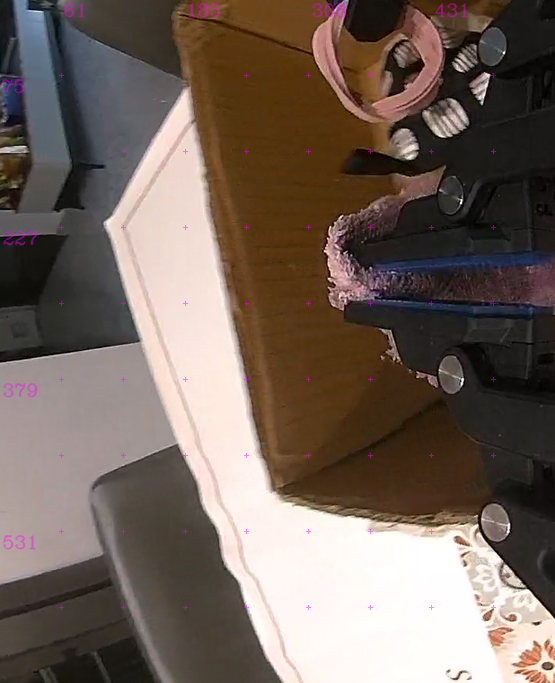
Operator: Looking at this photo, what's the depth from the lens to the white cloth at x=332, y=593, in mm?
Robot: About 400 millimetres
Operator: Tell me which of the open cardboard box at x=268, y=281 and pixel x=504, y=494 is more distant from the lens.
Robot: The open cardboard box at x=268, y=281
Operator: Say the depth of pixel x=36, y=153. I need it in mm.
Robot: About 1912 millimetres
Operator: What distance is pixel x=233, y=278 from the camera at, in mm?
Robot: About 198 millimetres
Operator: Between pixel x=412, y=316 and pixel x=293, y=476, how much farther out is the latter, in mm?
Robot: About 107 millimetres
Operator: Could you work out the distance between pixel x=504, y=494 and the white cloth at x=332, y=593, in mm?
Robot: About 390 millimetres
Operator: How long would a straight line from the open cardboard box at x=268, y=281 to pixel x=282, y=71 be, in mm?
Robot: About 123 millimetres
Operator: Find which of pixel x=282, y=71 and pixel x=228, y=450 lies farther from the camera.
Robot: Pixel x=228, y=450
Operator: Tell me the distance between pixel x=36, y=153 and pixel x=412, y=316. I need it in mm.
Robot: About 2317 millimetres
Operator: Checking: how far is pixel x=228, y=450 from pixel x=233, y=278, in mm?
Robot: About 314 millimetres
